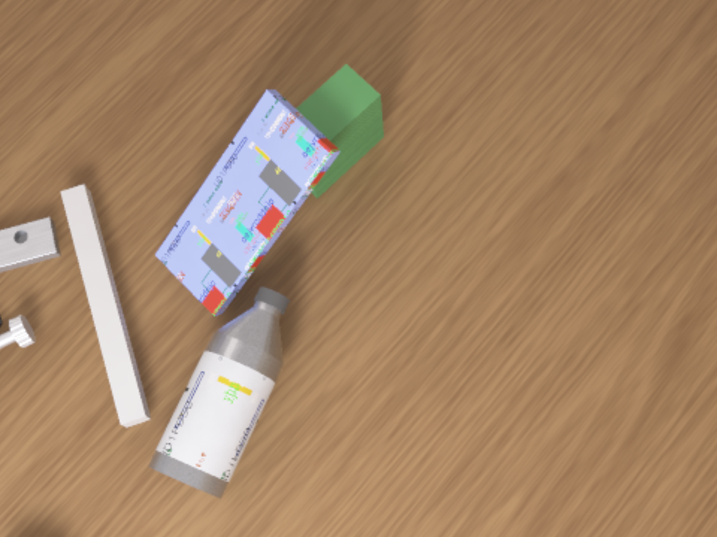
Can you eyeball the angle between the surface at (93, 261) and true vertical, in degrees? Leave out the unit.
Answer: 90
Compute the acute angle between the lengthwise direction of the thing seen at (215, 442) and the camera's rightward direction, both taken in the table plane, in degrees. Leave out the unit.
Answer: 66
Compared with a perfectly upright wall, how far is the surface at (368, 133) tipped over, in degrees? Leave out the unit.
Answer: 0
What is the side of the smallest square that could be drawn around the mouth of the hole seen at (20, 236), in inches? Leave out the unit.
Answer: 0.5
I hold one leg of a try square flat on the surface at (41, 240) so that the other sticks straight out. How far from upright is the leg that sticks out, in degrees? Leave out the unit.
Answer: 0
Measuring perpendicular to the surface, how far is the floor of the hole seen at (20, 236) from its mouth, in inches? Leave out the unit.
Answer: 0.5
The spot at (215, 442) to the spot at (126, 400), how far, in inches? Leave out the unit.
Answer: 4.3
